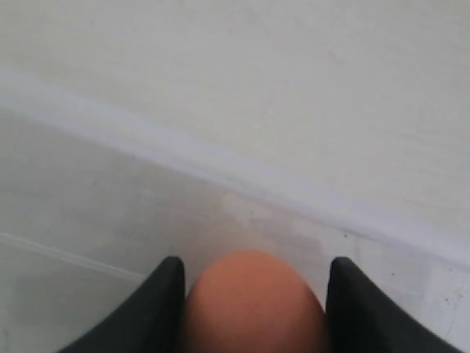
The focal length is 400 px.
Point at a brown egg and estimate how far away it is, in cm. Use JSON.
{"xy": [255, 337], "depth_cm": 8.9}
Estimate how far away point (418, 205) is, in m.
0.144
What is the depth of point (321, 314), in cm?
10.1
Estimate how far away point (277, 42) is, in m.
0.136
